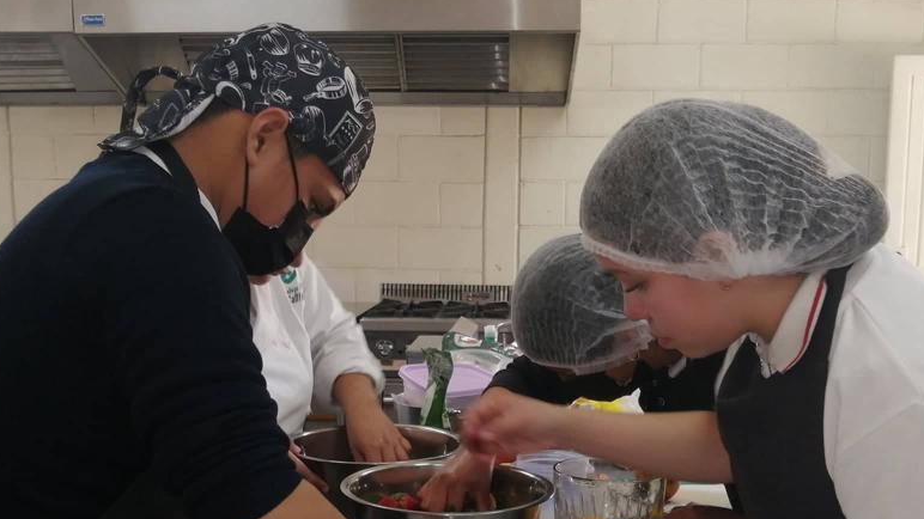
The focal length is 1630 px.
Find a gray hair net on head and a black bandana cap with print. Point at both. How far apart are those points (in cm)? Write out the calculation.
Gray hair net on head: pixel (724, 195), depth ≈ 140.8 cm
Black bandana cap with print: pixel (271, 87), depth ≈ 151.4 cm
Gap across the image ≈ 42.1 cm
Depth gap = 151.4 − 140.8 = 10.6 cm
Straight-line distance = √(gap across the image² + depth gap²) = √(42.1² + 10.6²) = 43.4 cm
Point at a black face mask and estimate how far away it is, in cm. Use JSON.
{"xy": [269, 239], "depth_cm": 159.3}
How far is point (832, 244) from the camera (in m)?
1.426
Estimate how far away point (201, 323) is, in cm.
134.3
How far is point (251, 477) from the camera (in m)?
1.360
